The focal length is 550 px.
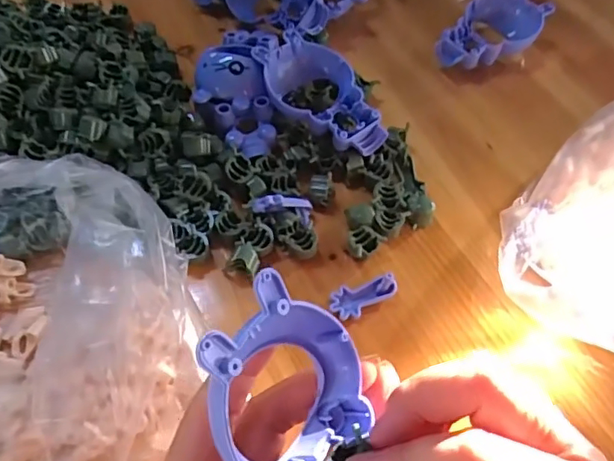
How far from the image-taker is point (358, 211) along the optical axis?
342 millimetres

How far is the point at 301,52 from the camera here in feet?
1.267

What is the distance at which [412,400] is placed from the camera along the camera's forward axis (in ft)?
0.604

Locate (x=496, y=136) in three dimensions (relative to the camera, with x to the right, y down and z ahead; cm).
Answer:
(13.6, -6.8, 39.7)

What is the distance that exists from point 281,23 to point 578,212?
0.842ft

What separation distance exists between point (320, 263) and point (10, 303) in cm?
17.6

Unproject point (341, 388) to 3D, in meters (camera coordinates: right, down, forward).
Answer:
(0.013, 0.058, 0.201)

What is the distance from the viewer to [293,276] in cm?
32.4

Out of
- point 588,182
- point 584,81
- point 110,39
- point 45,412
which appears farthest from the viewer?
point 584,81

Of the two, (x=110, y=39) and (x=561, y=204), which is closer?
(x=561, y=204)

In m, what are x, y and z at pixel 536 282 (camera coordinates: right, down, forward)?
(0.125, 0.028, 0.299)

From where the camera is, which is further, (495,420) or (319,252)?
(319,252)

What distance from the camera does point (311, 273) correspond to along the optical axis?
1.071 ft

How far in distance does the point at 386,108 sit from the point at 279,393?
261mm

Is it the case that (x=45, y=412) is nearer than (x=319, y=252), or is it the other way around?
(x=45, y=412)

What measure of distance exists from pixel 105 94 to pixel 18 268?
122 millimetres

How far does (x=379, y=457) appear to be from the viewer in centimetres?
18.1

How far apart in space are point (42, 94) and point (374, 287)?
0.243 metres

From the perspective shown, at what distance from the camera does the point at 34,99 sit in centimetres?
35.5

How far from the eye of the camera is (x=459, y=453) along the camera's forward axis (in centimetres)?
16.7

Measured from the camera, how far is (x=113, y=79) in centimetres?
36.8

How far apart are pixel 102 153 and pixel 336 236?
0.524 ft

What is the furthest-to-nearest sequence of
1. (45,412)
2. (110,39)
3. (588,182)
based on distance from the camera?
(110,39) → (588,182) → (45,412)
